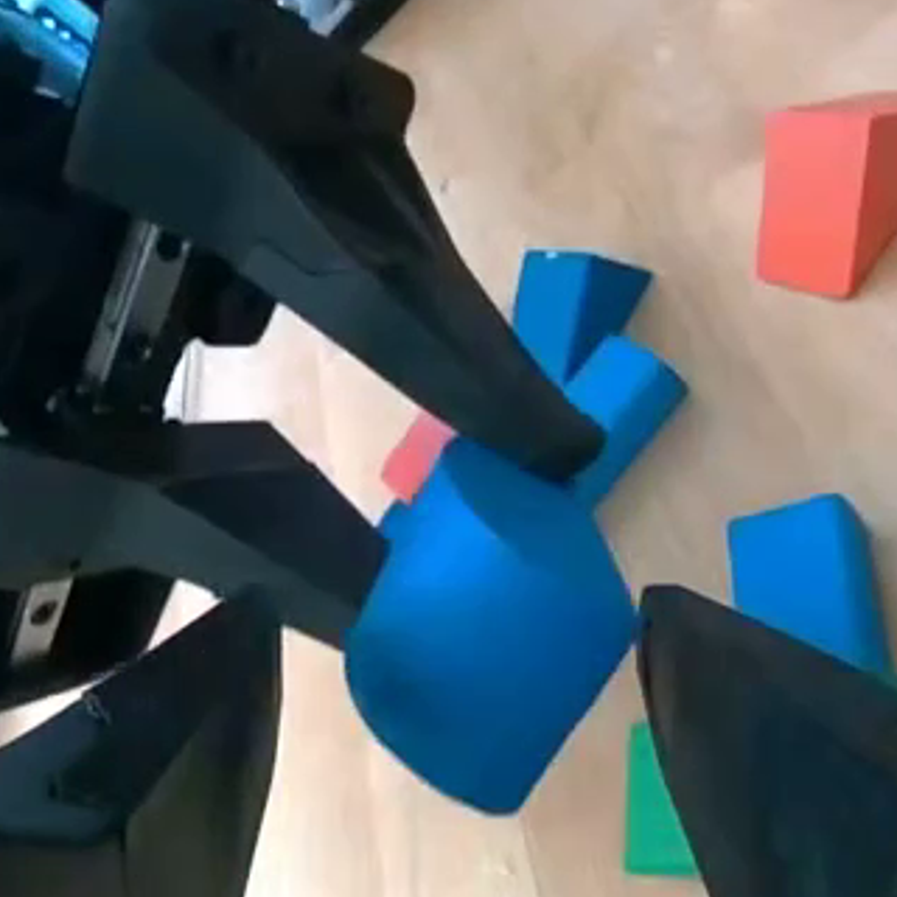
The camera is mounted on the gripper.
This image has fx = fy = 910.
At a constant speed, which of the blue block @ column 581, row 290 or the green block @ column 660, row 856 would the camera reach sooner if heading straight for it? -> The green block
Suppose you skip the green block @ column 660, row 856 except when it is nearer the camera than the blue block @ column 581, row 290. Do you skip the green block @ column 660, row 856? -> No
